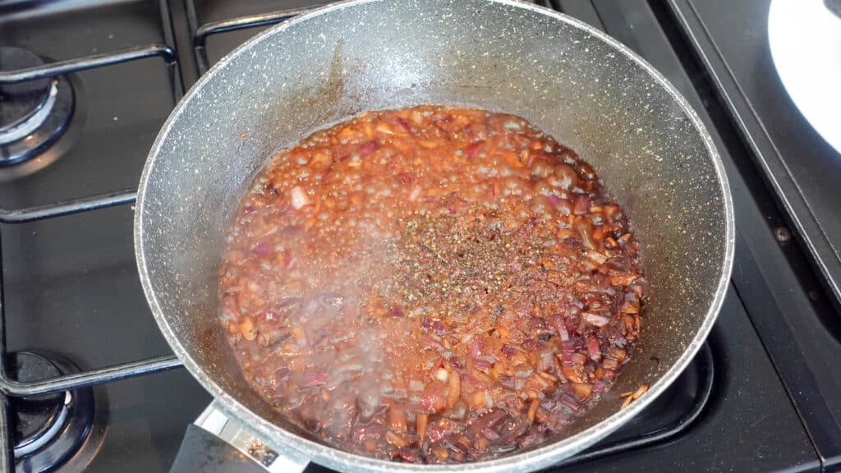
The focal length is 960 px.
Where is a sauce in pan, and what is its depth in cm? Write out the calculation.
Location: (432, 284)
Endpoints: (220, 277), (641, 291)
Apparent size = √((641 - 220)² + (291 - 277)²) = 421 px
Physical size ≈ 20.0 cm
Distance from the camera = focal length × physical size / apparent size = 960 × 20.0 / 421 = 45.6 cm
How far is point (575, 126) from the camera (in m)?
0.498
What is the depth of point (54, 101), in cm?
49.4
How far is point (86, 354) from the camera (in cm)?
44.0
